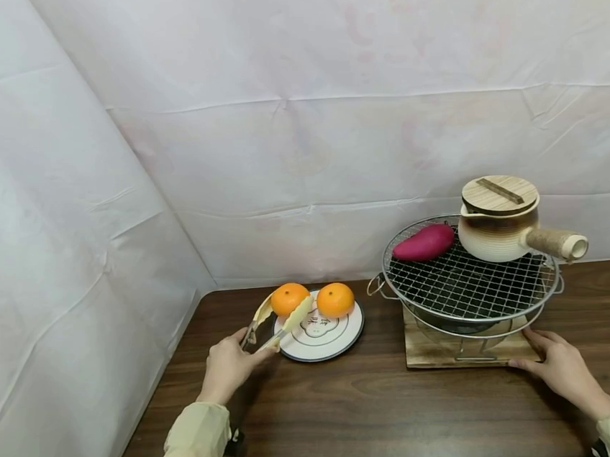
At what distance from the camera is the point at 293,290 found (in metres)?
0.644

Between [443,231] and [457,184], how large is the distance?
0.105 m

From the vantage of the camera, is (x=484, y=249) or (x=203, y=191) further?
(x=203, y=191)

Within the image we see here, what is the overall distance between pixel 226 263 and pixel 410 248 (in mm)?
421

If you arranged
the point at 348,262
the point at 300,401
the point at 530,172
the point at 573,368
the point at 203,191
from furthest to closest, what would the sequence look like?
the point at 348,262, the point at 203,191, the point at 300,401, the point at 530,172, the point at 573,368

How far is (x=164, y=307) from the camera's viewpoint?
0.660 meters

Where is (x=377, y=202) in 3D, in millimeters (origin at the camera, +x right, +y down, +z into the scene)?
(129, -52, 587)

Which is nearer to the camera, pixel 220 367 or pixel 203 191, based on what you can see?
pixel 220 367

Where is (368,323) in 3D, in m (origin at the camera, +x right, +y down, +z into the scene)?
(0.125, 0.209, 0.642)

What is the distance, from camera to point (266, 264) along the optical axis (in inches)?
29.00

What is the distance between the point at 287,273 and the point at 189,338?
24.1cm

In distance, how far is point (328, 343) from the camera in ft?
1.978

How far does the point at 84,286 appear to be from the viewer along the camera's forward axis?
48.9 cm

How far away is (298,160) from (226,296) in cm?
43.4

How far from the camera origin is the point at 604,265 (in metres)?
0.599

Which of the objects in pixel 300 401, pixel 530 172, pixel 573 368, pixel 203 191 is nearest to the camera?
pixel 573 368

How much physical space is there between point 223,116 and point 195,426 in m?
0.445

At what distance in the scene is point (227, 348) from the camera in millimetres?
535

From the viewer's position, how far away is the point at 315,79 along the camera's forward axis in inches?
17.54

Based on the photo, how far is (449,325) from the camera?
1.682ft

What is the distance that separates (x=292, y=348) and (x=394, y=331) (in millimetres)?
192

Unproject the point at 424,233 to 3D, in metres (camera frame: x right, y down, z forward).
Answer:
(0.187, 0.008, 0.500)

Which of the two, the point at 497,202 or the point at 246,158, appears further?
the point at 246,158
